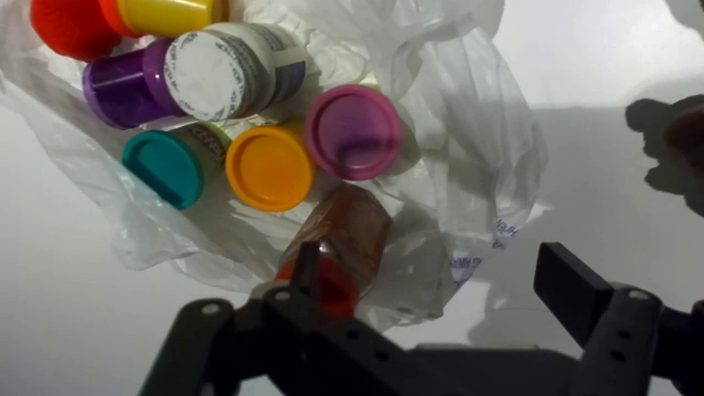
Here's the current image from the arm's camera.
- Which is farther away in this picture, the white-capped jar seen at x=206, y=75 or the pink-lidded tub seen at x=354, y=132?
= pink-lidded tub
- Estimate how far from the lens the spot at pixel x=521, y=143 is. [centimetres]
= 21.7
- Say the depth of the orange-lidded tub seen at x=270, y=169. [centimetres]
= 23.3
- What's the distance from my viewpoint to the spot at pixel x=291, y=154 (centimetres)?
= 22.4
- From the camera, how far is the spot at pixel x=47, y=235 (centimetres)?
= 37.2
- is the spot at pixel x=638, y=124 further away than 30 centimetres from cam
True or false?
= False.
